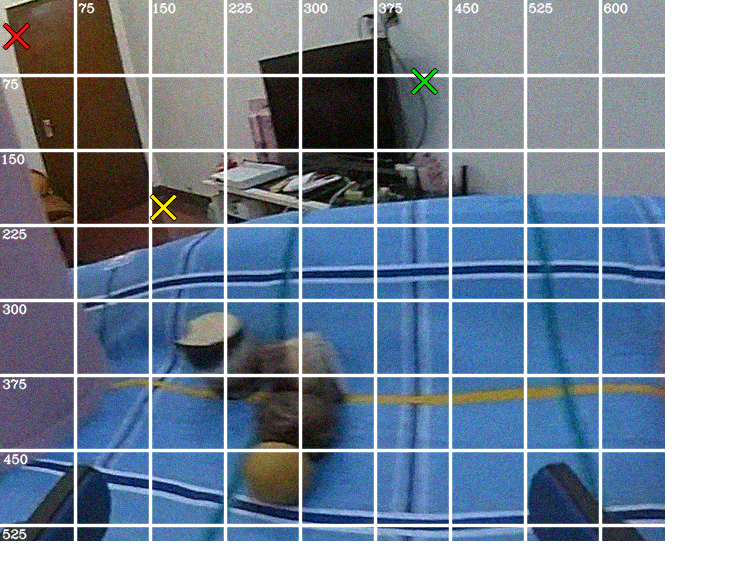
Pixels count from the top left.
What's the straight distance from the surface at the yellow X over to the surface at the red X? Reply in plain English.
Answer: That's roughly 79.0in.
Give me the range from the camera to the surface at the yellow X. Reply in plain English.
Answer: I'd say 157.1in.
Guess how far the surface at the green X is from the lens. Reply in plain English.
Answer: I'd estimate 65.1in.
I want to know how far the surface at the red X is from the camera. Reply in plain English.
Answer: Somewhere near 127.9in.
